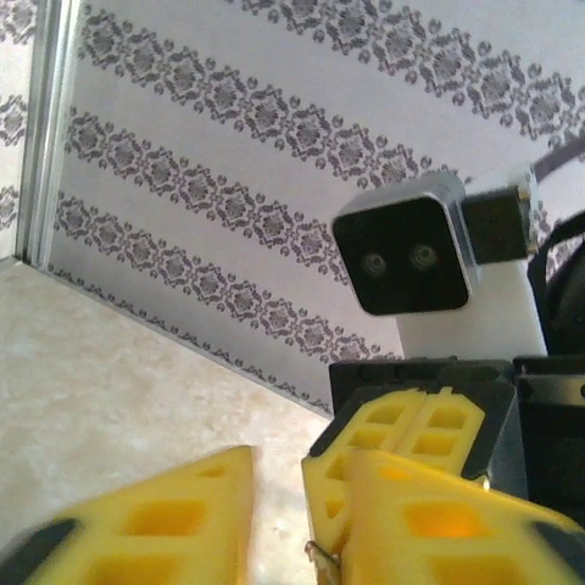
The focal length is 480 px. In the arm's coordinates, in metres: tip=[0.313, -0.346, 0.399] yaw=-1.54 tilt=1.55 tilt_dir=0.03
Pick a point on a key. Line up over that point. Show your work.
Key: pixel (327, 561)
Going straight down, the gripper lands: below the picture
Gap right in the picture ≈ 0.015 m
Gap up in the picture ≈ 0.000 m
Picture right, in the arm's axes = (cos(yaw), sin(yaw)) = (cos(-1.54), sin(-1.54)) = (0.031, -1.000)
Picture up, in the arm's axes = (-sin(yaw), cos(yaw)) = (1.000, 0.031)
Move = gap right × picture right + gap up × picture up = 0.015 × (0.031, -1.000) + 0.000 × (1.000, 0.031) = (0.000, -0.015) m
Target = tip + move = (0.313, -0.346) + (0.000, -0.015) = (0.313, -0.361) m
Distance to move = √(0.000² + (-0.015)²) = 0.015 m
Lined up before moving (within 0.02 m)? 0.015 < 0.02, so yes
